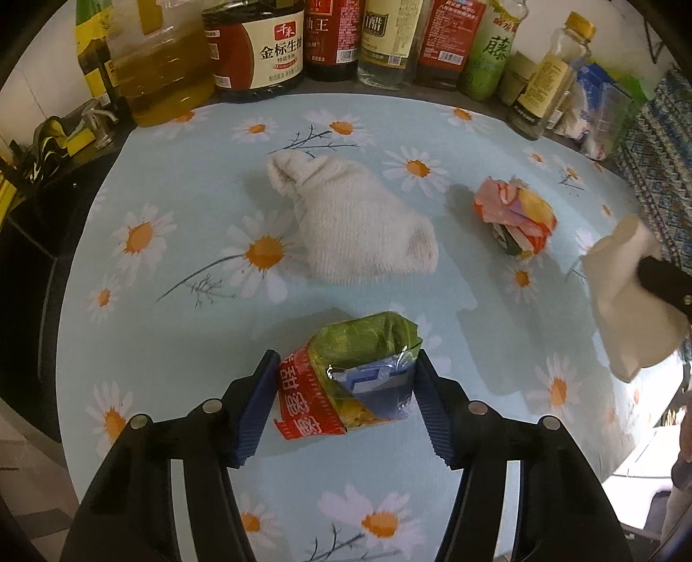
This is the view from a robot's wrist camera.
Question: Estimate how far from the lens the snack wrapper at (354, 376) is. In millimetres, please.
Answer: about 101 millimeters

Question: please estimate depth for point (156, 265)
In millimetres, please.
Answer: about 147 millimeters

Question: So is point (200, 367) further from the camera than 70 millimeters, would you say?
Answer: yes

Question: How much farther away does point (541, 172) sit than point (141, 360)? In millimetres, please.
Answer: about 96 millimeters

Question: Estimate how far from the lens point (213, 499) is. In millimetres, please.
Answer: about 40 millimeters

